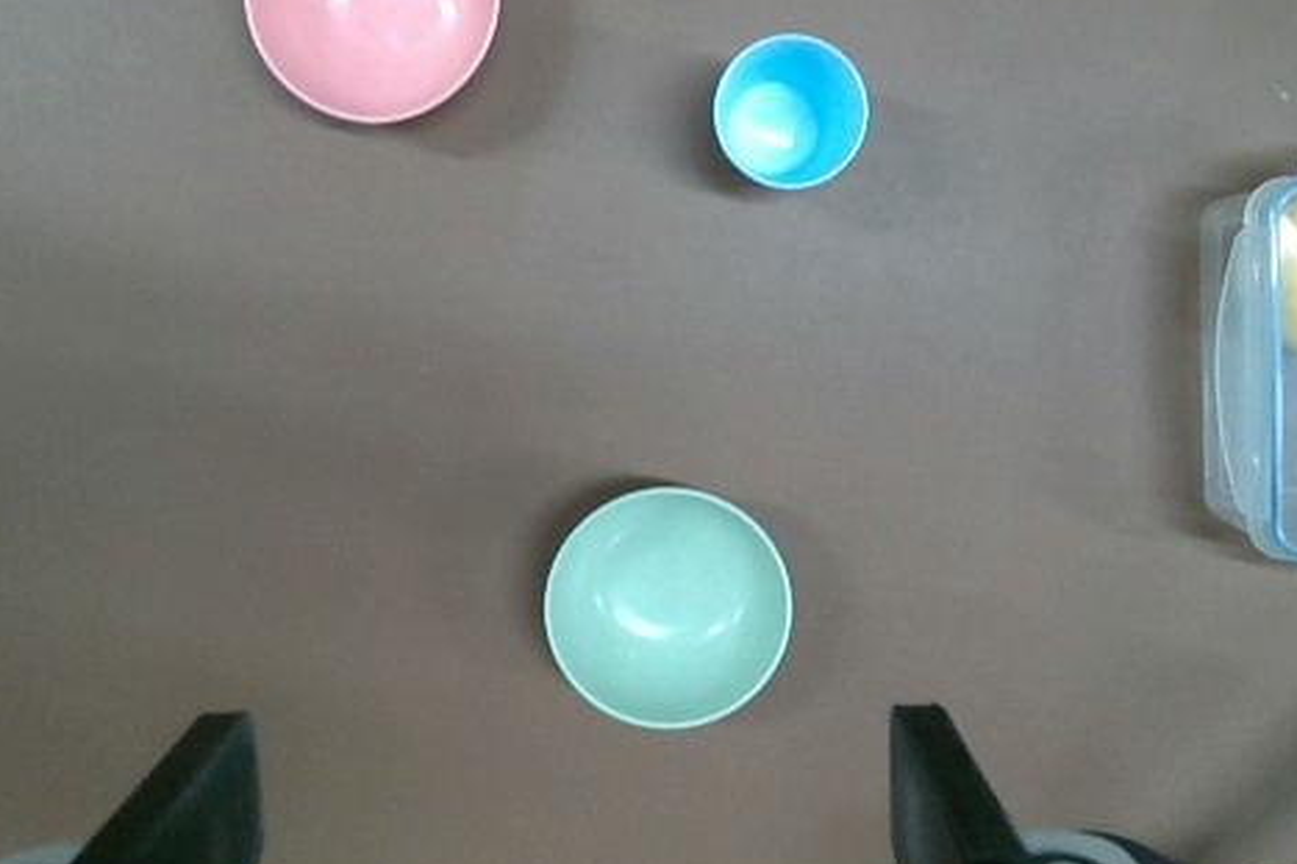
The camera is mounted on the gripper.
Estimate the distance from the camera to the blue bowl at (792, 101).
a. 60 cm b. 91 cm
a. 60 cm
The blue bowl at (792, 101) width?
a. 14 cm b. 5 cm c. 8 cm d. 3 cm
c. 8 cm
